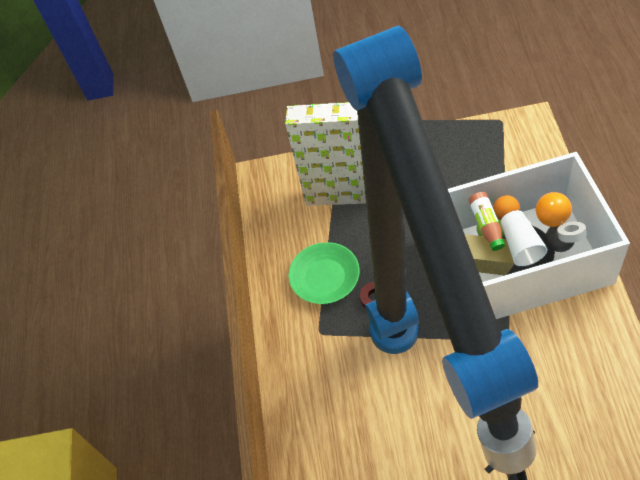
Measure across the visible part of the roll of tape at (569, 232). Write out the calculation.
Actual span ≈ 5.6 cm
Opposite edges: (558, 232), (585, 232)
Span in the image = 585 - 558 = 27 px
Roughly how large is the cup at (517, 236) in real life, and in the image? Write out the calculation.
Actual span ≈ 11.8 cm
Opposite edges: (504, 216), (534, 261)
Span in the image = √((534 - 504)² + (261 - 216)²) = 54 px
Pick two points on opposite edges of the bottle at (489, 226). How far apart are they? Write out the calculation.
Actual span ≈ 13.5 cm
Opposite edges: (476, 194), (499, 249)
Span in the image = √((499 - 476)² + (249 - 194)²) = 60 px
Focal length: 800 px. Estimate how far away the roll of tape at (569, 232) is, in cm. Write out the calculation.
Distance = focal length × actual span / span in the image = 800 × 5.6 / 27 = 165.9 cm
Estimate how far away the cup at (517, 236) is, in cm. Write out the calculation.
Distance = focal length × actual span / span in the image = 800 × 11.8 / 54 = 174.8 cm
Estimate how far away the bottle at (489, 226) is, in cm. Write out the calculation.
Distance = focal length × actual span / span in the image = 800 × 13.5 / 60 = 180.0 cm
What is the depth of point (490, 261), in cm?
176.7
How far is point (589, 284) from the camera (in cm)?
178.2
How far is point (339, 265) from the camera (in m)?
1.93
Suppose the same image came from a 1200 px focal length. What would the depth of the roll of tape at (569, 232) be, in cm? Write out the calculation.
Distance = focal length × actual span / span in the image = 1200 × 5.6 / 27 = 248.9 cm
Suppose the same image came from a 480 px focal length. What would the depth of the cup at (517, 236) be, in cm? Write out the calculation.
Distance = focal length × actual span / span in the image = 480 × 11.8 / 54 = 104.9 cm
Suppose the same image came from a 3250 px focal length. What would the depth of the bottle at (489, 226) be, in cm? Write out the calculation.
Distance = focal length × actual span / span in the image = 3250 × 13.5 / 60 = 731.2 cm
